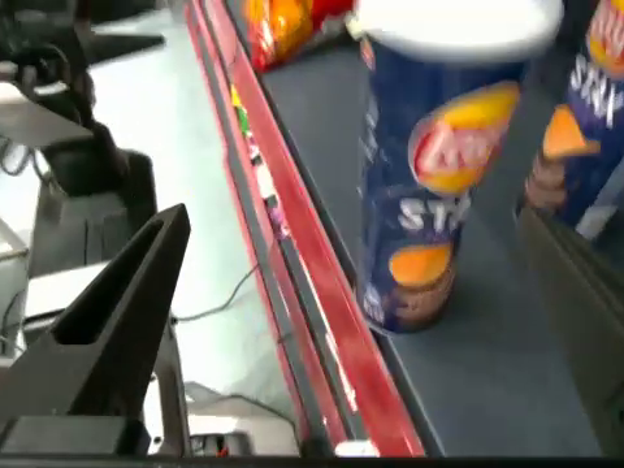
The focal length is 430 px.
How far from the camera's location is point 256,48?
20.91 inches

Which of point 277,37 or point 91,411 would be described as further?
point 277,37

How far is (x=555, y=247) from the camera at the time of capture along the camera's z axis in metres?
0.100

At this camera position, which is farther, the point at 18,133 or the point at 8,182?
the point at 8,182

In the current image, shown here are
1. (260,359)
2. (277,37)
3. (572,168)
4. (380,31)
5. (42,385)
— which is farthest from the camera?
(260,359)

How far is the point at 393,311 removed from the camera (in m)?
0.271

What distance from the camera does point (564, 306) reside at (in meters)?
0.098

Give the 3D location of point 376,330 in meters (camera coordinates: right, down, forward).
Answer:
(0.046, 0.069, 0.301)

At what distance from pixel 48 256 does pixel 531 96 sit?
592 mm

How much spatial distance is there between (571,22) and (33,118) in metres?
0.587

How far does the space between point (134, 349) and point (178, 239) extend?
35 millimetres

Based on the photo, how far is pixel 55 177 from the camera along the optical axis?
53.9 centimetres

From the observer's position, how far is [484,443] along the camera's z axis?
25.3 centimetres

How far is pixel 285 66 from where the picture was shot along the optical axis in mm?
527

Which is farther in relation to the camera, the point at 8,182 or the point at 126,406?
the point at 8,182

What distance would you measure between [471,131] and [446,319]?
0.582 ft

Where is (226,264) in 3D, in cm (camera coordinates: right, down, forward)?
(-28.9, 10.4, 145.1)

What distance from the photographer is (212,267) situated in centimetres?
145.4

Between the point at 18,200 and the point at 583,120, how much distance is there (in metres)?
1.982

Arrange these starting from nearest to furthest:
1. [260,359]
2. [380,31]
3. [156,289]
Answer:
[156,289] → [380,31] → [260,359]

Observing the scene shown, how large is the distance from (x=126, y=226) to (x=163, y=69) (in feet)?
6.509

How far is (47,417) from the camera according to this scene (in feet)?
0.215

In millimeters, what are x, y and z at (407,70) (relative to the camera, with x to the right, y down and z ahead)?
(33, -56, 145)
